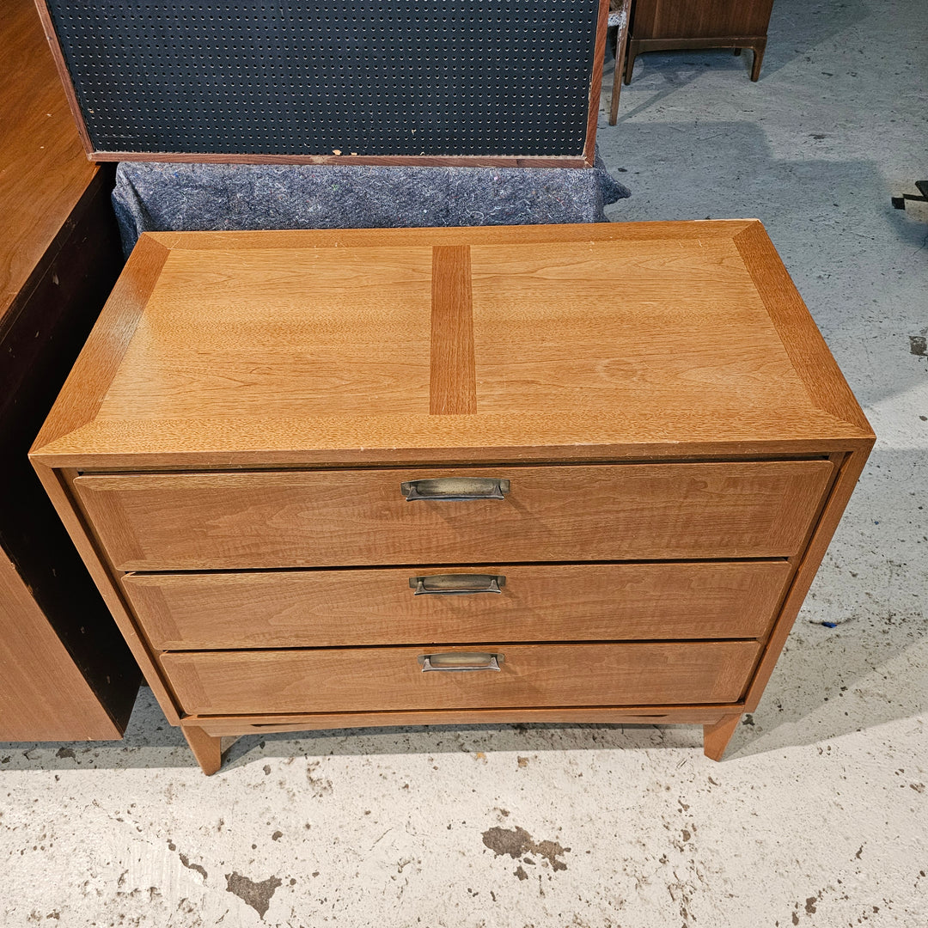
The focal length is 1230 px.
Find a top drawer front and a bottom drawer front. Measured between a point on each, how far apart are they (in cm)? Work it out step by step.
Top drawer front: pixel (453, 527), depth ≈ 142.5 cm
Bottom drawer front: pixel (459, 687), depth ≈ 165.2 cm
Offset across the image ≈ 22.8 cm
Depth offset = 165.2 − 142.5 = 22.7 cm
Total distance = √(offset across the image² + depth offset²) = √(22.8² + 22.7²) = 32.2 cm
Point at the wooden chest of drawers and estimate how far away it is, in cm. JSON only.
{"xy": [454, 473], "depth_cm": 136.3}
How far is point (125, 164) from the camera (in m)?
1.699
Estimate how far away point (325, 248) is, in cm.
160.4
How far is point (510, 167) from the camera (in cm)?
172.8
